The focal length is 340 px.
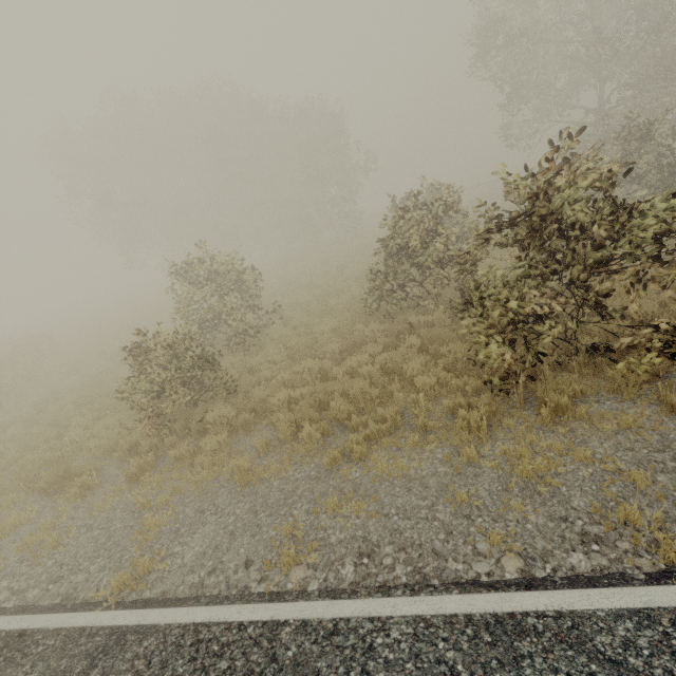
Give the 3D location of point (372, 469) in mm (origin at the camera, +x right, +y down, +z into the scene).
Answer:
(518, 1985, 5102)

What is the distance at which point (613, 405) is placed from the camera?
494 centimetres

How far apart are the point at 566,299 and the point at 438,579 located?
432cm

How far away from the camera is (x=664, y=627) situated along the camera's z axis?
2590mm

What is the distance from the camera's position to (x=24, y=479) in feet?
24.9

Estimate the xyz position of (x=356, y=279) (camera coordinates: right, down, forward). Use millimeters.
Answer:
(854, -2709, 15617)

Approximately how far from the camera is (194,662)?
3295mm

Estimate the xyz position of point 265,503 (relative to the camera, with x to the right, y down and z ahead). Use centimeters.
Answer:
(-111, 253, 517)

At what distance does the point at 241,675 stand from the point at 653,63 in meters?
26.3

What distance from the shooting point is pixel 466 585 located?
331cm

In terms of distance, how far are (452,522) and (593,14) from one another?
29.9m

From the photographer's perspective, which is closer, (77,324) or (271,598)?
(271,598)

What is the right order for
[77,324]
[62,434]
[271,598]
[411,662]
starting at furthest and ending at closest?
[77,324] > [62,434] > [271,598] > [411,662]

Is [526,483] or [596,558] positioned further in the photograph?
[526,483]

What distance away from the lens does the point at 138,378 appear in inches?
285

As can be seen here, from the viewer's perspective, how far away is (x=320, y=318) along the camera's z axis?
1229 cm

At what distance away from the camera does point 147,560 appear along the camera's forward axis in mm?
4551

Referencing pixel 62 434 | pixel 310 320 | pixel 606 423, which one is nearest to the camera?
pixel 606 423

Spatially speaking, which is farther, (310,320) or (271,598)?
(310,320)

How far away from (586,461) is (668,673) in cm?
218

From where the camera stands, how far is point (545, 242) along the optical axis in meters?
5.11
